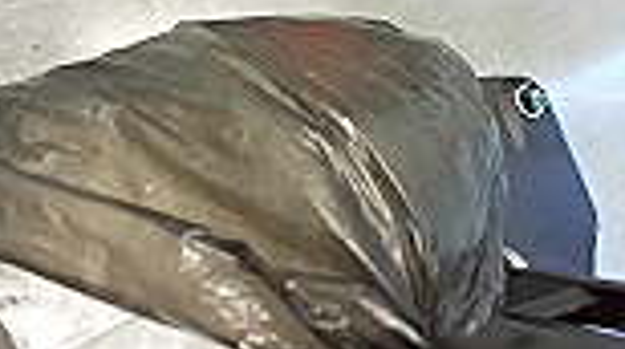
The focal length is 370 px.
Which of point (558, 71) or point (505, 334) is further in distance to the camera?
point (558, 71)

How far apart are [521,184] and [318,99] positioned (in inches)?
19.64

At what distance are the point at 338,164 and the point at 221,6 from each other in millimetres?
768

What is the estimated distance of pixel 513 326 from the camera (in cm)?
14.1

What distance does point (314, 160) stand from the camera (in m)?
0.137

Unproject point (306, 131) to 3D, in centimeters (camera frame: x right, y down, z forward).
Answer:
(-0.2, -1.7, 14.3)

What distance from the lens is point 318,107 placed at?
0.149 meters

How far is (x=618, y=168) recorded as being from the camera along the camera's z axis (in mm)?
1039

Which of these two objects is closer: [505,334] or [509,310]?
[505,334]

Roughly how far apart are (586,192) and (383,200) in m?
0.598

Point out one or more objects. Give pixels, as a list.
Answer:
- trash bag (290, 164)

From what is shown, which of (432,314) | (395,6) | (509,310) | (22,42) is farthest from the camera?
(395,6)

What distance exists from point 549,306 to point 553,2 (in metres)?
1.154

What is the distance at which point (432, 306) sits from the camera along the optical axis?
0.409 feet

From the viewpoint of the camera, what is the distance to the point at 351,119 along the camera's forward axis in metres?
0.145

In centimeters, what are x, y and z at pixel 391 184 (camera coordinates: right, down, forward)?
(2.9, 0.4, 13.3)

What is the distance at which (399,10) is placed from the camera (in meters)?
0.917

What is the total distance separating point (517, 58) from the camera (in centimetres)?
99.9
